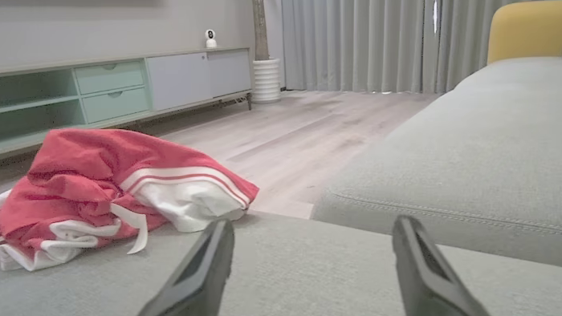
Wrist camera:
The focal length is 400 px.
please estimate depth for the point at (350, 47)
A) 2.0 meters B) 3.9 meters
B) 3.9 meters
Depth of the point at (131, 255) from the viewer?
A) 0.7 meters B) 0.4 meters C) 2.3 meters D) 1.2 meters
B) 0.4 meters
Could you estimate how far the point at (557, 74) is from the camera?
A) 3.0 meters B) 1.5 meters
B) 1.5 meters
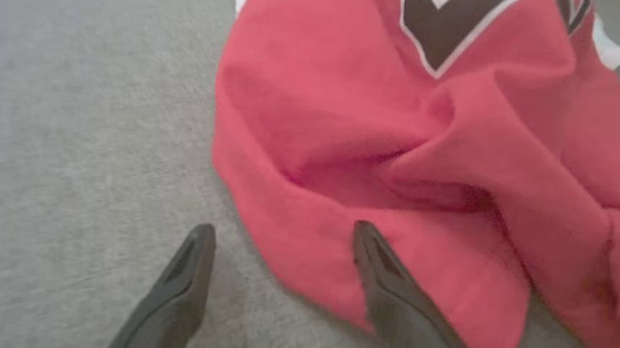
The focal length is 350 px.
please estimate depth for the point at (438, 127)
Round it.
0.1 meters
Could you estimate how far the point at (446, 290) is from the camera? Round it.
0.1 meters
